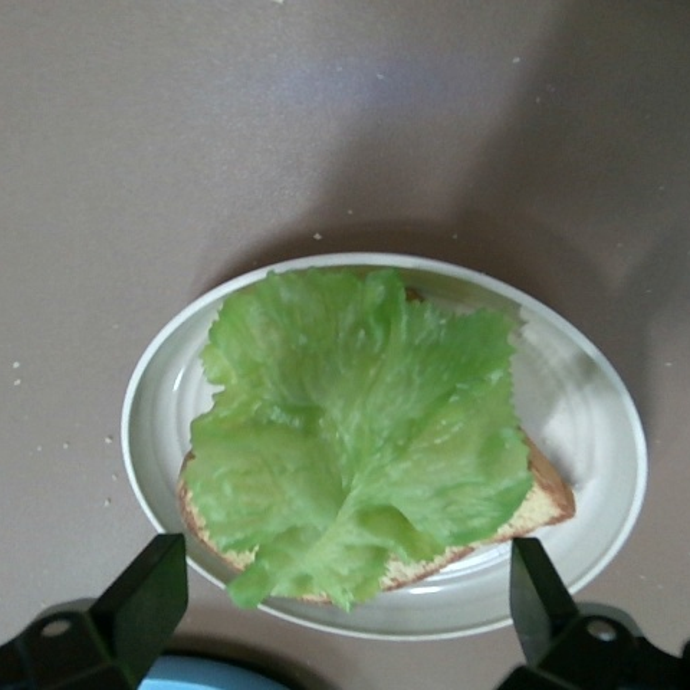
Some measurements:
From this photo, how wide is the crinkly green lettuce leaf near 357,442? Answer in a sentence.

Width-wise, the crinkly green lettuce leaf near 357,442 comes in at 0.091 m.

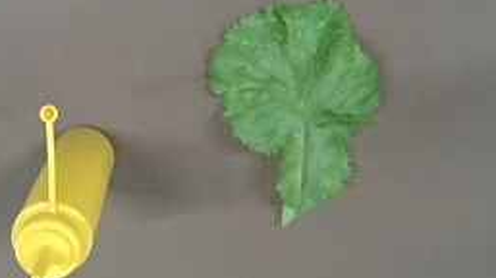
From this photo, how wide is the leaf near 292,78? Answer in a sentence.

Width-wise, the leaf near 292,78 comes in at 0.112 m.

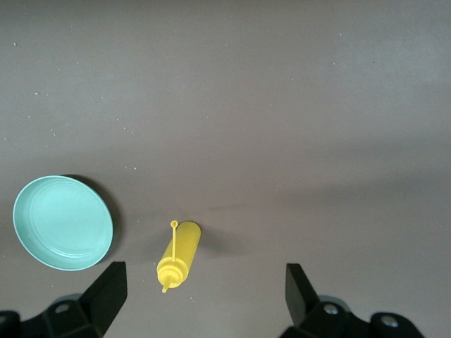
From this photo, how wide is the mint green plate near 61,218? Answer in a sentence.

Width-wise, the mint green plate near 61,218 comes in at 0.198 m.

